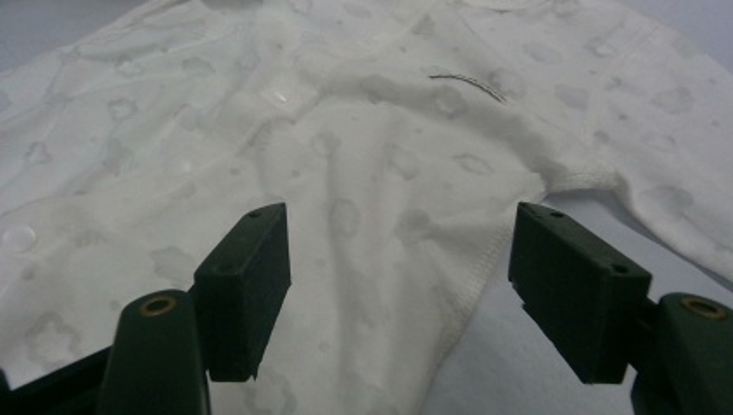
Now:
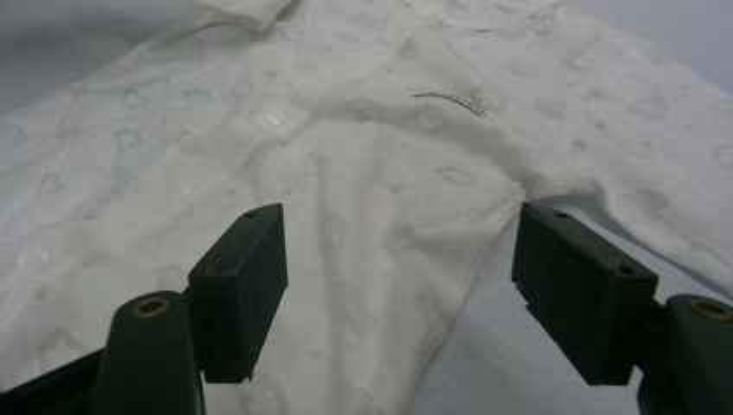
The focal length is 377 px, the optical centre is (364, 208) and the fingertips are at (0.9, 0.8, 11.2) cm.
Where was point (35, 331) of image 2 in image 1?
[22, 314]
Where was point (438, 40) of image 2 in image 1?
[455, 19]
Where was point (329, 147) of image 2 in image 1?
[339, 128]
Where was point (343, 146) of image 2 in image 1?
[354, 127]
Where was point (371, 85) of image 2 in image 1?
[384, 63]
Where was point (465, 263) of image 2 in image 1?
[483, 256]
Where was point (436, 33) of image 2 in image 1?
[453, 11]
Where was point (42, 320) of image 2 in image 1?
[30, 303]
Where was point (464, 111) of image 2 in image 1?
[483, 96]
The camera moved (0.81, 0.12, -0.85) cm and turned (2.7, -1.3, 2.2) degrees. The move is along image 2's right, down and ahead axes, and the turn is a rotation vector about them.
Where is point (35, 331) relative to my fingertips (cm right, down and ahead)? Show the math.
In image 1: (22, 314)
Lens distortion: small
Without the rotation = (22, 314) rotated by (-2.7, 1.3, -2.2) degrees = (37, 344)
Parallax in y = 344 - 331 = 13 px
Pixels from centre = 344 - 208 = 136 px
Depth = (focal length * move down - pixels from centre * move ahead) / parallax = (377 * 0.12 - 136 * (-0.85)) / 13 = (45.24 - (-115.6)) / 13 = 160.84 / 13 = 12.4 cm
Right of the camera ~ -11.0 cm
Down from the camera ~ 4.1 cm
From the fingertips = (right, down, depth) - fingertips = (-11.0, 4.1, 12.4) - (0.9, 0.8, 11.2) = (-11.9, 3.3, 1.2) cm
Between the fingers? no
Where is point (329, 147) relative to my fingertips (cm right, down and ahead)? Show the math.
In image 1: (339, 128)
Lens distortion: small
Without the rotation = (339, 128) rotated by (-2.7, 1.3, -2.2) degrees = (345, 147)
Parallax in x = 345 - 329 = 16 px
Pixels from centre = 345 - 364 = -19 px
Depth = (focal length * move right - pixels from centre * move ahead) / parallax = (377 * 0.81 - (-19) * (-0.85)) / 16 = (305.37 - 16.15) / 16 = 289.22 / 16 = 18.1 cm
Right of the camera = (x - centre x) * depth / focal length = (329 - 364) * 18.1 / 377 = -1.7 cm
Down from the camera = (y - centre y) * depth / focal length = (147 - 208) * 18.1 / 377 = -2.9 cm
From the fingertips = (right, down, depth) - fingertips = (-1.7, -2.9, 18.1) - (0.9, 0.8, 11.2) = (-2.6, -3.7, 6.9) cm
Between the fingers? no
